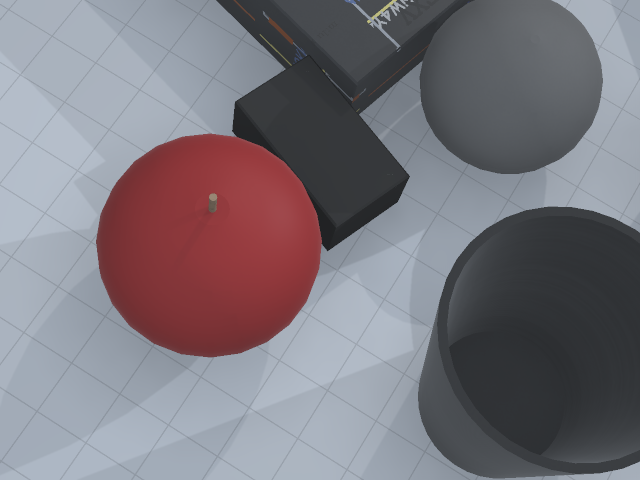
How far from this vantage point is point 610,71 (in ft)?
1.61

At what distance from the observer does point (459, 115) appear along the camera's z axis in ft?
1.39

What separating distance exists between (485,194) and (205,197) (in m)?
0.14

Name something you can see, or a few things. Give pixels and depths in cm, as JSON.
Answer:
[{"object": "cup", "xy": [538, 349], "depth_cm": 44.2}, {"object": "box", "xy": [322, 147], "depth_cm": 43.4}]

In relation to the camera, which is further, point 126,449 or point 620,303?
point 126,449

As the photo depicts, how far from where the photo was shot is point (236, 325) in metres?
0.38

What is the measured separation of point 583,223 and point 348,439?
0.12m

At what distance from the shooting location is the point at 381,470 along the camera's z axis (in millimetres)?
424

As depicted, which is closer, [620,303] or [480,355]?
[620,303]

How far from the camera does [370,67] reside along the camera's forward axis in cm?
43.7

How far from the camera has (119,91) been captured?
0.46 metres

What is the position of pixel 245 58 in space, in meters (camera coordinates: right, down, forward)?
(-0.030, -0.073, 0.474)

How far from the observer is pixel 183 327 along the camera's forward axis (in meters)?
0.38

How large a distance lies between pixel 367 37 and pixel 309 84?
2.8 centimetres

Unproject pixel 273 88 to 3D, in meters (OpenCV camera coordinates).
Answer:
(-0.017, -0.057, 0.440)

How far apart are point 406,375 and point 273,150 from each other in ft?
0.32

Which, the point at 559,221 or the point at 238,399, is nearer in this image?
the point at 559,221

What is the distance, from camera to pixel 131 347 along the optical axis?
42.9cm
